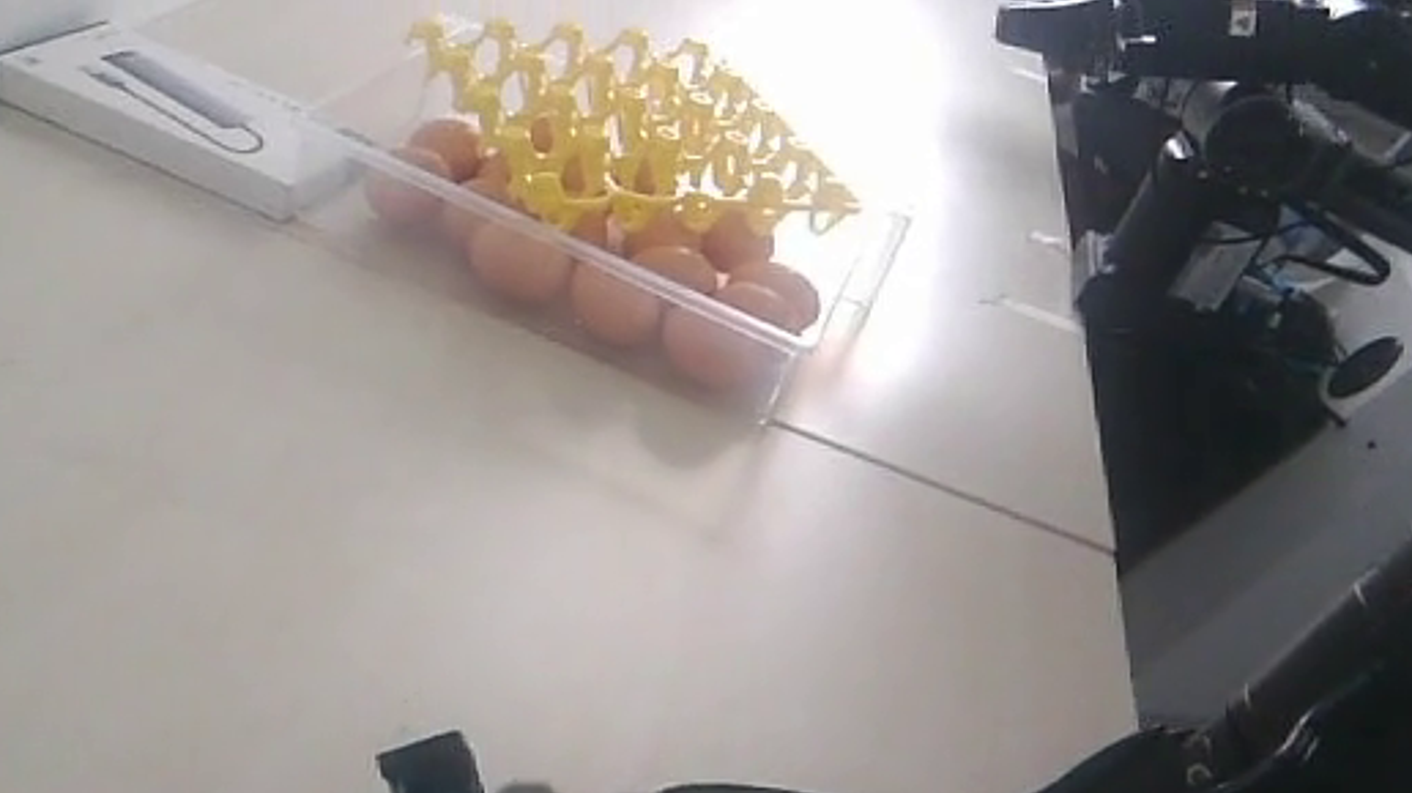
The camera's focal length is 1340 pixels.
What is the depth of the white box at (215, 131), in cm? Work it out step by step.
Physical span ≈ 18.5 cm
Endpoints: (20, 48), (340, 185)
Apparent span = √((340 - 20)² + (185 - 48)²) = 348 px
Distance from the camera = focal length × physical span / apparent span = 1340 × 18.5 / 348 = 71.2 cm
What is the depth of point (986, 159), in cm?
109.1
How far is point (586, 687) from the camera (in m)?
0.512
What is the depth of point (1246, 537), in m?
1.160
